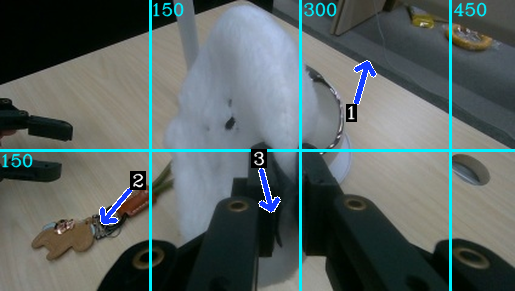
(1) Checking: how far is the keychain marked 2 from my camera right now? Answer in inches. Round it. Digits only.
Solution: 11
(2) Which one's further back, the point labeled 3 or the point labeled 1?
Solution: point labeled 1
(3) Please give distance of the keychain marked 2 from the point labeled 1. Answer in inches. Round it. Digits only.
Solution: 70
